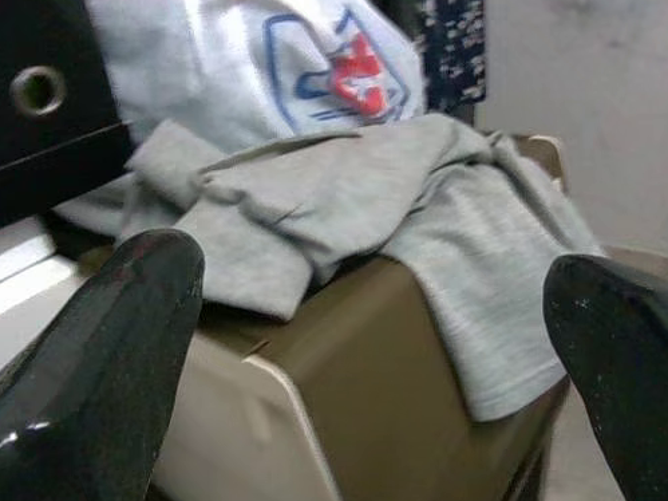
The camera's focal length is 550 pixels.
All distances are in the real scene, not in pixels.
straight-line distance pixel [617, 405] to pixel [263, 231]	223 mm
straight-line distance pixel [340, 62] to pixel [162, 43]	133 mm
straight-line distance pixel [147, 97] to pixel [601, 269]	360 mm
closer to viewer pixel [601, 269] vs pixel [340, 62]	Pixel [601, 269]
